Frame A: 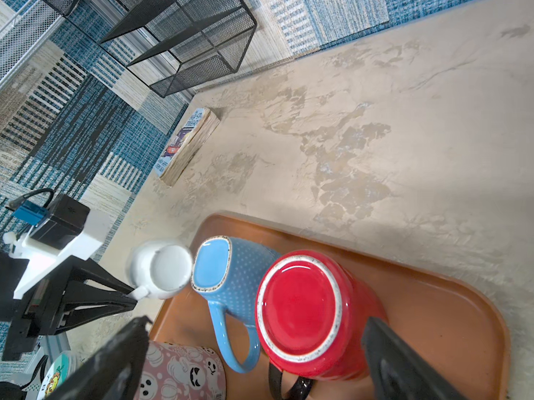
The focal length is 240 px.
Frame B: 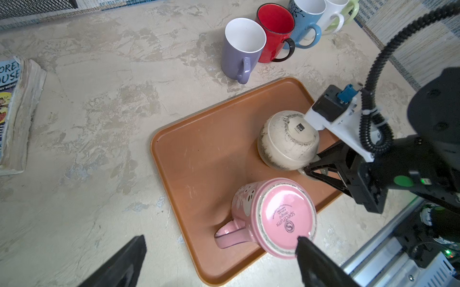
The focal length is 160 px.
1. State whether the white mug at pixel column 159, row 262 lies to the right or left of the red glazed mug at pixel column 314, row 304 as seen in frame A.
left
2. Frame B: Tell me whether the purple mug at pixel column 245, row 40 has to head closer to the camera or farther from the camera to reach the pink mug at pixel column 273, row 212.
closer
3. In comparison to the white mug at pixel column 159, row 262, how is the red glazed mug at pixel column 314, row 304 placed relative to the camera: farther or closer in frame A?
closer
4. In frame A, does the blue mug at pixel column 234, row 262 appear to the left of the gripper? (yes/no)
yes
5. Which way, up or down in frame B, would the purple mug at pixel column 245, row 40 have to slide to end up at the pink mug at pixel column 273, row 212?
down
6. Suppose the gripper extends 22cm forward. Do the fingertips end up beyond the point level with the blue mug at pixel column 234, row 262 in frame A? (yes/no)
yes
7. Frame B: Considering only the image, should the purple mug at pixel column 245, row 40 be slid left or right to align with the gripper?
left
